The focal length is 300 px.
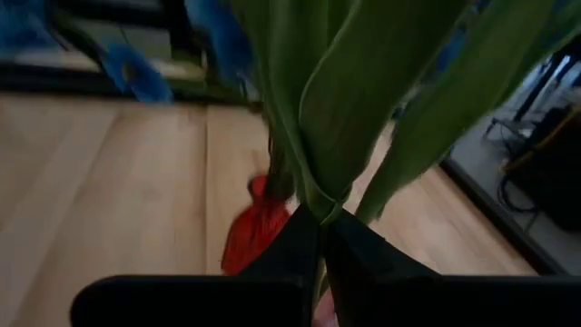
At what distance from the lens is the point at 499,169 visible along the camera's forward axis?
2.204 metres

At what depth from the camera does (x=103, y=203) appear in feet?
1.030

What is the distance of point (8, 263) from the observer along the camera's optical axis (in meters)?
0.247

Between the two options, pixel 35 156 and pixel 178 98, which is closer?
pixel 35 156

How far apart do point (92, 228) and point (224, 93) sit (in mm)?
326

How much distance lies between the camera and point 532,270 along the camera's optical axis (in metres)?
0.354

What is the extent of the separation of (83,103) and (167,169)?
0.212 metres

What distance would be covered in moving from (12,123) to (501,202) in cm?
226.2

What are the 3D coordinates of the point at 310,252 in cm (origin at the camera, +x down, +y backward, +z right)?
(2.0, -6.8, 0.4)

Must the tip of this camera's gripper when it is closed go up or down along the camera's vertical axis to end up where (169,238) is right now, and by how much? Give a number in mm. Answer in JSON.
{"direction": "down", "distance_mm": 56}

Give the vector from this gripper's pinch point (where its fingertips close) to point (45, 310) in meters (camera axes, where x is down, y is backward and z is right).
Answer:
(0.094, -0.117, -0.202)

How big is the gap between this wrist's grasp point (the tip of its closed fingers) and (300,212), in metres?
0.017

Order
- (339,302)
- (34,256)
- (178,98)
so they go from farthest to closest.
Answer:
1. (178,98)
2. (34,256)
3. (339,302)

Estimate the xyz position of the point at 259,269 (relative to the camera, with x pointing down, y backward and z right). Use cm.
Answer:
(2.1, -6.0, -0.7)

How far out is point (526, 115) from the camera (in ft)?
9.190

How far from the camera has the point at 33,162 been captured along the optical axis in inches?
13.43

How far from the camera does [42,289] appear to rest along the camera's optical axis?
0.778 feet

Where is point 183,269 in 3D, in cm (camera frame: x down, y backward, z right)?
(9.7, -27.3, -10.2)

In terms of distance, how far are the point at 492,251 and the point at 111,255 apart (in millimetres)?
431

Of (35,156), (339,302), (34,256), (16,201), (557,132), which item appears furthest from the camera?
(557,132)

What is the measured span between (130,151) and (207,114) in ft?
0.473

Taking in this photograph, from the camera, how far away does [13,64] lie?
47.0cm

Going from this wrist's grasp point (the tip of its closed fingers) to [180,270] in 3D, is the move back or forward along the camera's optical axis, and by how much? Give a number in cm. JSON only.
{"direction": "forward", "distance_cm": 16.3}

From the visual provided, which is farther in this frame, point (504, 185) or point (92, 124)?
point (504, 185)

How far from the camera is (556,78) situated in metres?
2.576

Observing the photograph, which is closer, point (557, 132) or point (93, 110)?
point (93, 110)

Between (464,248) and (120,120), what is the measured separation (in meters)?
0.506
